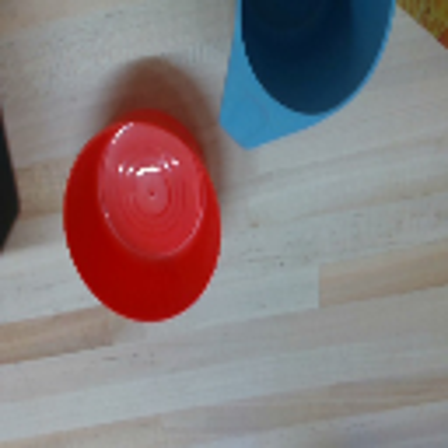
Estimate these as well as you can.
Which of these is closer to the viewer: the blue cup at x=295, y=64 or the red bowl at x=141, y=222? That's the blue cup.
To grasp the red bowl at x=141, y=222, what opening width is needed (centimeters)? Close to 11.7 centimeters.
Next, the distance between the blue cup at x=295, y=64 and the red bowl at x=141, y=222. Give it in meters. Approximately 0.164 meters.
